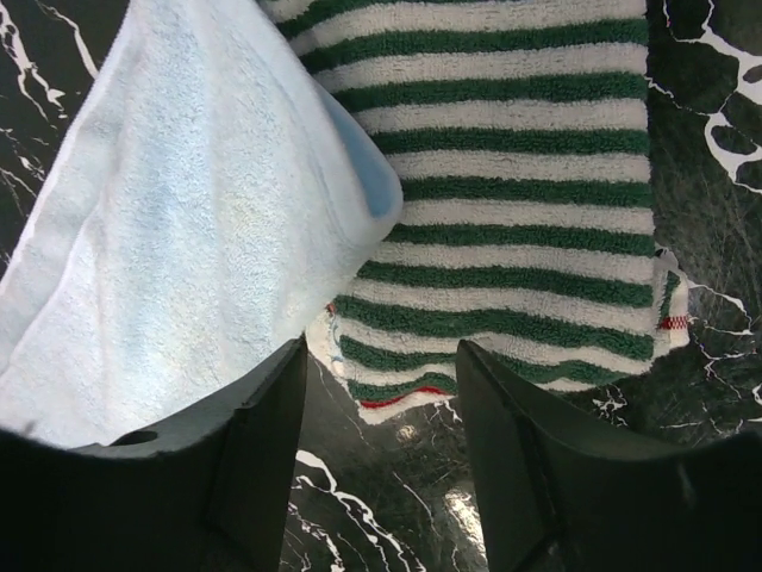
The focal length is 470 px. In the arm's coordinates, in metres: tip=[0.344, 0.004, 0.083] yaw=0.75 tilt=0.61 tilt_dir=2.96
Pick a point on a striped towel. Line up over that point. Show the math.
Striped towel: at (504, 107)
Going straight down, the gripper lands at: (409, 316)
Offset right in the picture ≈ 0.026 m
Offset up in the picture ≈ 0.072 m
Picture right, in the arm's axes = (cos(yaw), sin(yaw)) = (cos(0.75), sin(0.75)) = (0.732, 0.682)
Picture up, in the arm's axes = (-sin(yaw), cos(yaw)) = (-0.682, 0.732)
Move = offset right × picture right + offset up × picture up = 0.026 × (0.732, 0.682) + 0.072 × (-0.682, 0.732) = (-0.030, 0.070) m
Target = tip + move = (0.344, 0.004) + (-0.030, 0.070) = (0.314, 0.074) m
Distance to move = √((-0.030)² + 0.070²) = 0.076 m
Lined up before moving (within 0.02 m)? 0.076 ≥ 0.02, so no
